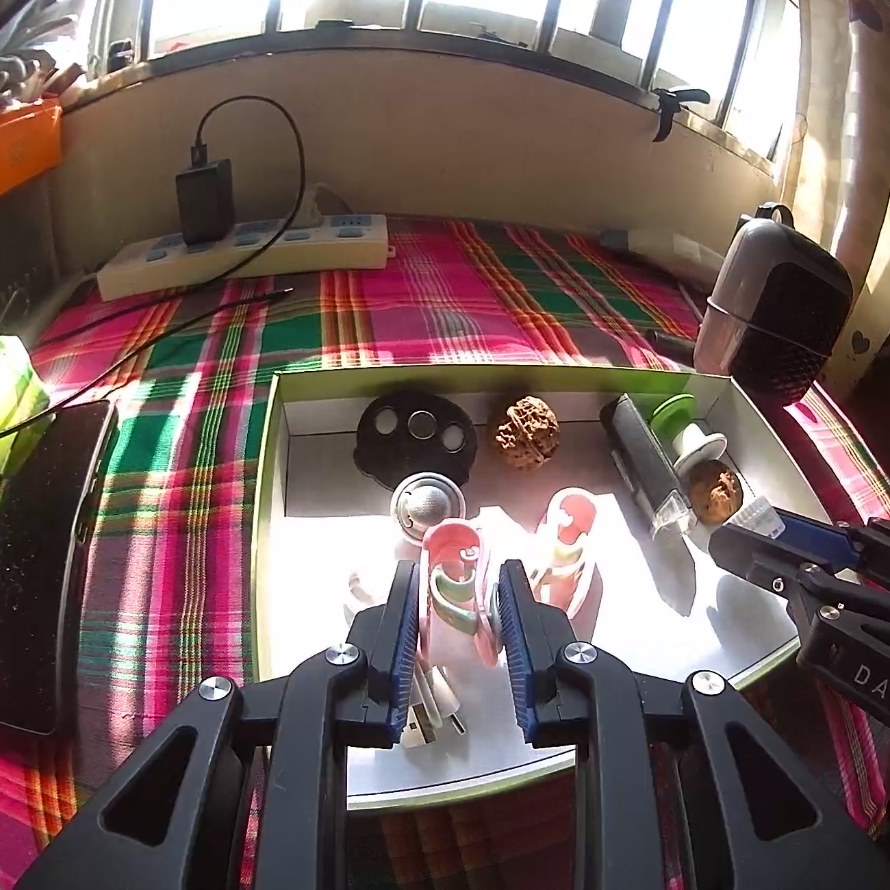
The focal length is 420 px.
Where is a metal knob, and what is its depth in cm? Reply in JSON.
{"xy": [426, 507], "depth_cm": 14.0}
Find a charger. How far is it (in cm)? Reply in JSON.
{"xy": [205, 202], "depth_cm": 23.7}
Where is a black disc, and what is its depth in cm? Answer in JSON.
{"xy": [418, 432], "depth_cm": 15.6}
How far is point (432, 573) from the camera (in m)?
0.124
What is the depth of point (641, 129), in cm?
34.7
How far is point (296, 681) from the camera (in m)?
0.068
